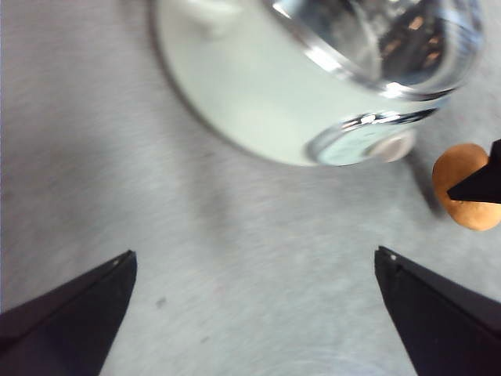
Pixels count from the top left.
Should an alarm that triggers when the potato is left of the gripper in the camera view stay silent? Yes.
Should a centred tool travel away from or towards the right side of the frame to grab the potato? Towards.
